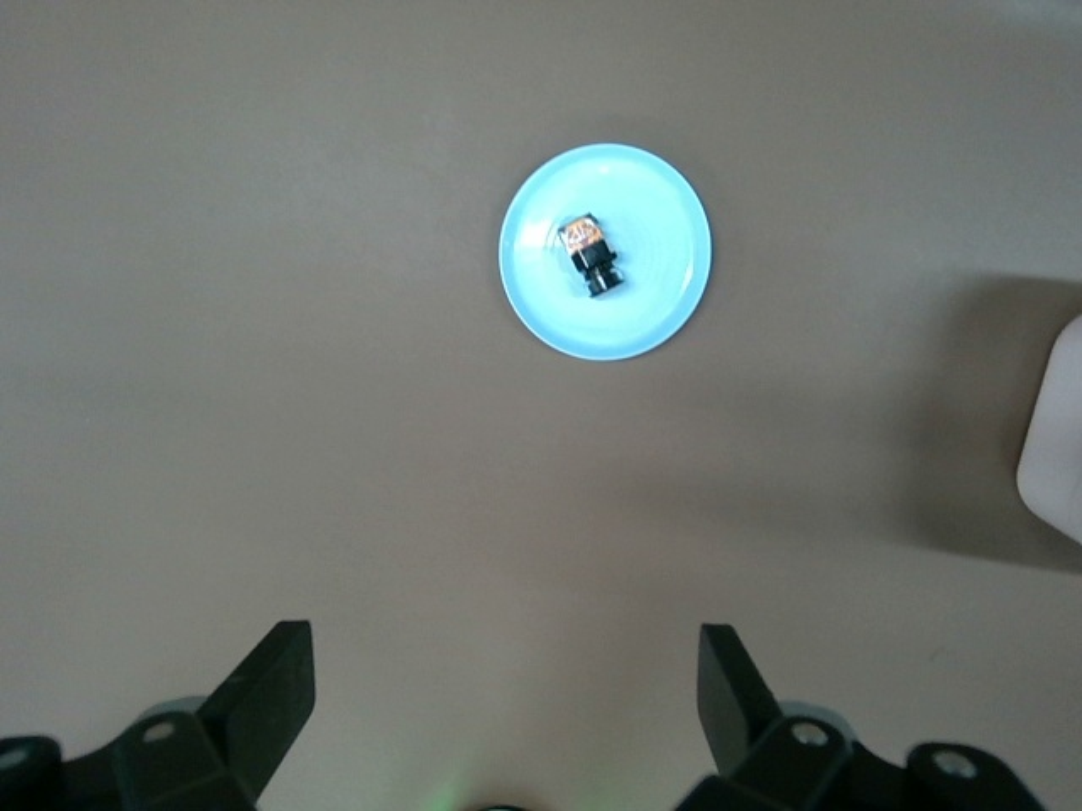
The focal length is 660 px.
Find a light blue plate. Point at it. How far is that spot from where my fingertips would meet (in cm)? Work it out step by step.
Where the fingertips would meet: at (505, 660), depth ≈ 16.4 cm
Light blue plate: at (648, 210), depth ≈ 57.5 cm
Forward = object depth - fingertip depth = 57.5 - 16.4 = 41.1 cm
Right of the fingertips ≈ 10.0 cm
Down from the fingertips ≈ -24.0 cm
Straight-line distance = √(forward² + right² + down²) = √(41.1² + 10.0² + (-24.0)²) = 48.6 cm
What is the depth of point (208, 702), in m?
0.12
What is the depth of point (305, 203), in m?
0.61
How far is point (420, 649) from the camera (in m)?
0.68
